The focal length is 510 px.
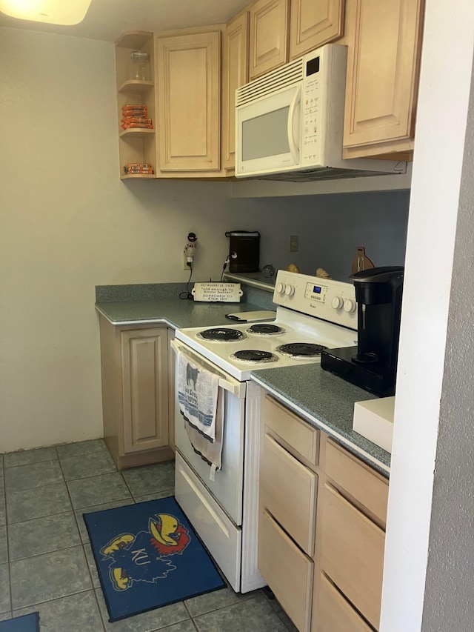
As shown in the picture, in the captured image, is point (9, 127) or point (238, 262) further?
point (238, 262)

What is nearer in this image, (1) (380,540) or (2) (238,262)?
(1) (380,540)

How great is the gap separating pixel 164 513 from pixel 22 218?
177 cm

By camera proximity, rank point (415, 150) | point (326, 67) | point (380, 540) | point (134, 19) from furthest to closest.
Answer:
1. point (134, 19)
2. point (326, 67)
3. point (380, 540)
4. point (415, 150)

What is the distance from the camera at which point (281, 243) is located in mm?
3475

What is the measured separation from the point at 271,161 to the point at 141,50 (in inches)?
53.7

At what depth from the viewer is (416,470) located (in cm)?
90

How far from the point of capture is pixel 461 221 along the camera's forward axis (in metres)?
0.79

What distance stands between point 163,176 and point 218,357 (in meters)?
1.34

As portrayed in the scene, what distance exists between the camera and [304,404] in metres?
1.46

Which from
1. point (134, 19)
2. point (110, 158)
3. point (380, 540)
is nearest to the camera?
point (380, 540)

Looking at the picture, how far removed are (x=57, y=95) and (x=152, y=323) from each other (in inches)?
54.3

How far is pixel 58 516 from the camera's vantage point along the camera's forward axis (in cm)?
242

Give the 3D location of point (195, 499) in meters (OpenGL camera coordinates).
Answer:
(-0.18, -0.81, -2.26)

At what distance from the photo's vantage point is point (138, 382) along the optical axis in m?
2.80

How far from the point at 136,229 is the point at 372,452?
2334 mm

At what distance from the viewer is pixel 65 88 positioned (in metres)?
2.86

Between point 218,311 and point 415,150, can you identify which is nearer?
point 415,150

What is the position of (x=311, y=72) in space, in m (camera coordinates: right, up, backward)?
(0.27, 0.88, -1.85)

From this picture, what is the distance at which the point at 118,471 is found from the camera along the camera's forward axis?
287 centimetres

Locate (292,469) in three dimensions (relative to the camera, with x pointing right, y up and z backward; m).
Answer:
(0.17, -0.48, -1.59)

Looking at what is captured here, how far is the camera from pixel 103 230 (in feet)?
10.1

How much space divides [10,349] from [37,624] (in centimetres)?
160
